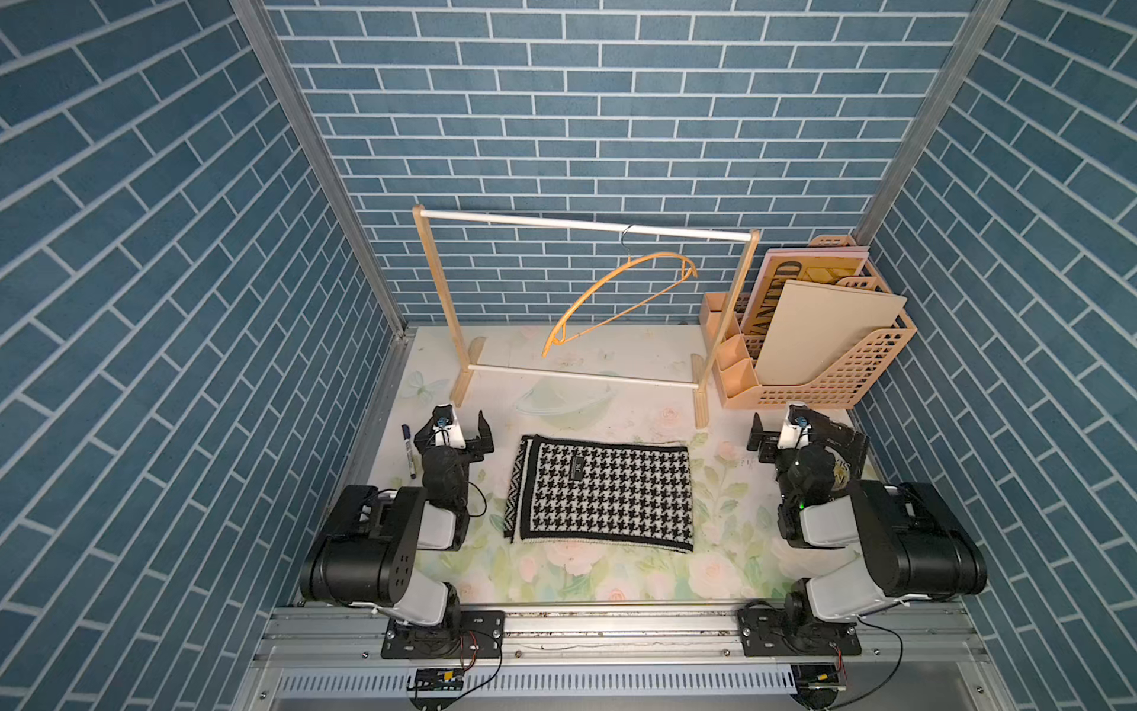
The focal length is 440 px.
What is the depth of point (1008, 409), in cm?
69.2
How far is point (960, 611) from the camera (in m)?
0.792
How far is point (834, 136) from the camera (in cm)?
87.9
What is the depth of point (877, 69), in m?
0.795
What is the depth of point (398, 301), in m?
1.218
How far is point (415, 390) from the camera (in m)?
1.086
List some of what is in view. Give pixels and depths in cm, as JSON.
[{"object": "beige board in organizer", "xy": [818, 320], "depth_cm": 93.8}, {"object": "pink book in organizer", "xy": [779, 266], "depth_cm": 97.2}, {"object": "peach plastic file organizer", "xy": [818, 335], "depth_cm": 95.6}]
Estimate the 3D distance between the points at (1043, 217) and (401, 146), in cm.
110.5
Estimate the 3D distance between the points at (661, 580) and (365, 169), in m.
1.032
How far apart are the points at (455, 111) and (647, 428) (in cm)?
77.4
